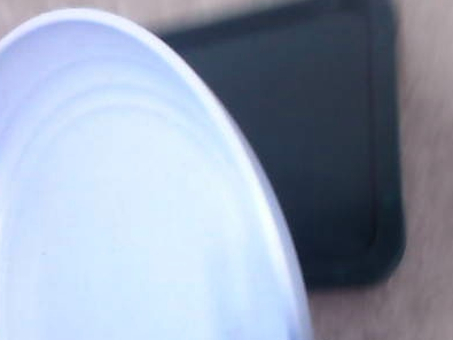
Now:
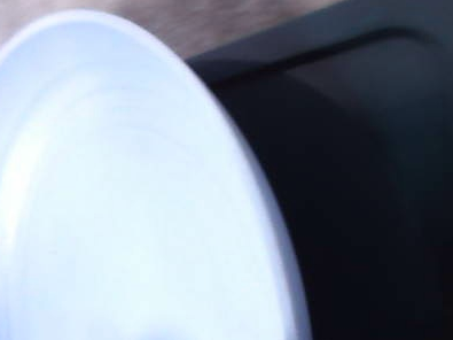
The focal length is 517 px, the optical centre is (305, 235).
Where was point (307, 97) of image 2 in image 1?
[300, 33]
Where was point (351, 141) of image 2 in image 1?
[322, 51]
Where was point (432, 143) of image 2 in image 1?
[361, 49]
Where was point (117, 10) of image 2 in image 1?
out of view
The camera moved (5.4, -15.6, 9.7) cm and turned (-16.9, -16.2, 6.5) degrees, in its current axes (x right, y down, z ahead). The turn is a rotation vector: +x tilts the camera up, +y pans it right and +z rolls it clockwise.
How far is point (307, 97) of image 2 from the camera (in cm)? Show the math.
Match in image 1: (300, 33)
Lens distortion: small
Corrected for the turn = (300, 33) rotated by (16.9, 16.2, -6.5) degrees = (425, -192)
Disparity in y = -192 - 97 = -289 px
Pixels from centre = -192 - 235 = -427 px
Depth = (focal length * move down - pixels from centre * move ahead) / disparity = (517 * (-15.6) - (-427) * 9.7) / (-289) = (-8065.2 - (-4141.9)) / (-289) = -3923.3 / (-289) = 13.6 cm
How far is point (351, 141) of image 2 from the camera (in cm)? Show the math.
Match in image 1: (322, 51)
Lens distortion: small
Corrected for the turn = (322, 51) rotated by (16.9, 16.2, -6.5) degrees = (455, -174)
Disparity in y = -174 - 141 = -315 px
Pixels from centre = -174 - 235 = -409 px
Depth = (focal length * move down - pixels from centre * move ahead) / disparity = (517 * (-15.6) - (-409) * 9.7) / (-315) = (-8065.2 - (-3967.3)) / (-315) = -4097.9 / (-315) = 13.0 cm
